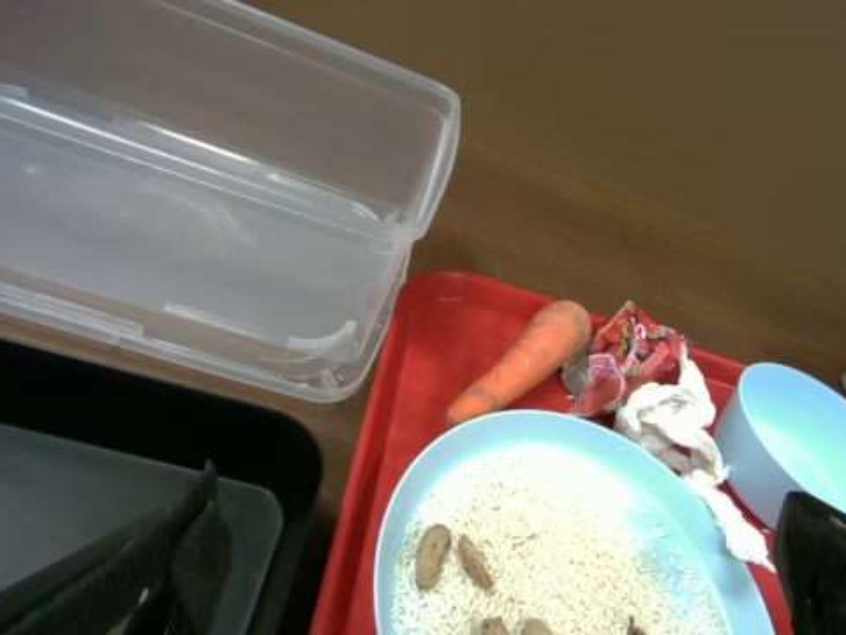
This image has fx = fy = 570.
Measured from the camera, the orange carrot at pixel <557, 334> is 34.7 cm away.
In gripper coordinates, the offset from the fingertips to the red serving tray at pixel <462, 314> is 2.6 cm left, 9.1 cm down and 26.8 cm forward.
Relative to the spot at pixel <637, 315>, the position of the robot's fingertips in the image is lower.
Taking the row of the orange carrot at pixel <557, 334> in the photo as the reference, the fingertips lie below it.
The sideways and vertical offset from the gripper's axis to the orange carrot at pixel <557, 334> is 3.4 cm right and 8.9 cm down.
